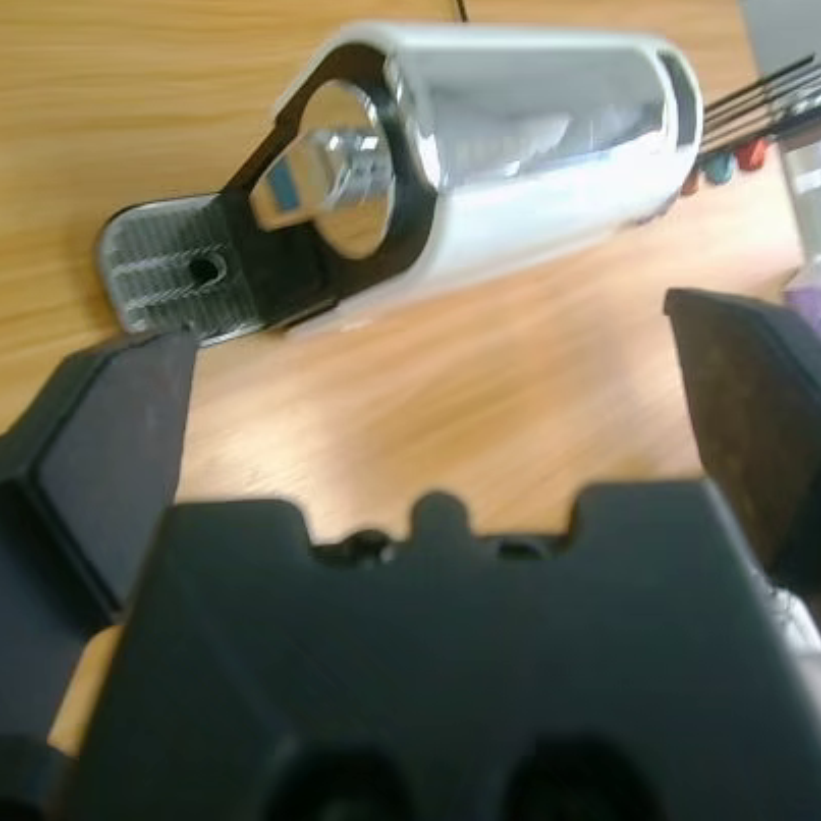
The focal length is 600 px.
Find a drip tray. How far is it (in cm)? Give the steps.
Location: (168, 255)
Opposite edges: (108, 297), (238, 254)
Size in pixels = sqrt((238 - 108)^2 + (297 - 254)^2) = 137 px
True size ≈ 7.5 cm
Depth = focal length * true size / size in pixels = 600 * 7.5 / 137 = 32.8 cm
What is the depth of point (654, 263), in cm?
67.6
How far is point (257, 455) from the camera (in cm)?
38.3
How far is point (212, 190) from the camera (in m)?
0.385
